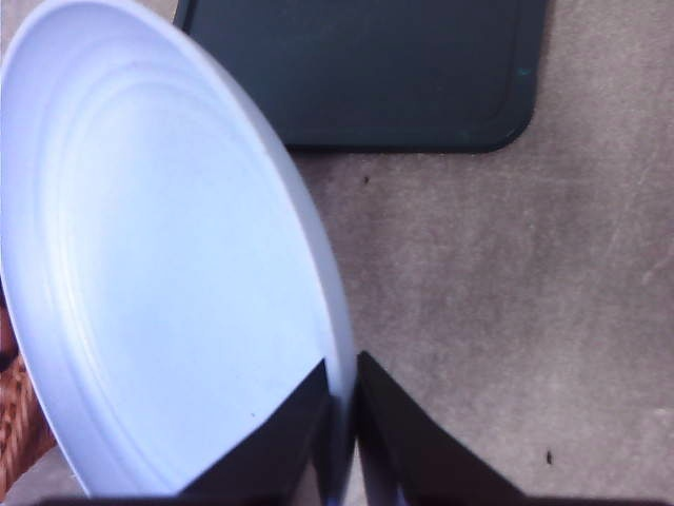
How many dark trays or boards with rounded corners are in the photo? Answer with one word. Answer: One
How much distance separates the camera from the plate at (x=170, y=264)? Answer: 6.8 inches.
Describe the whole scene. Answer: A white plate is tilted up close to the camera, with the dark gripper fingers at its lower edge. Behind it is a worn grey surface, with a flat, dark object with rounded corners at the top. Part of something brown and woven-looking shows at the left edge.
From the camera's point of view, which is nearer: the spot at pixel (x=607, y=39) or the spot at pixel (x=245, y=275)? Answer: The spot at pixel (x=245, y=275).
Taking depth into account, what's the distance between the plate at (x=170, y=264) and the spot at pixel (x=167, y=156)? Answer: 1.6 inches.
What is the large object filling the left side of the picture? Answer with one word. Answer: Plate
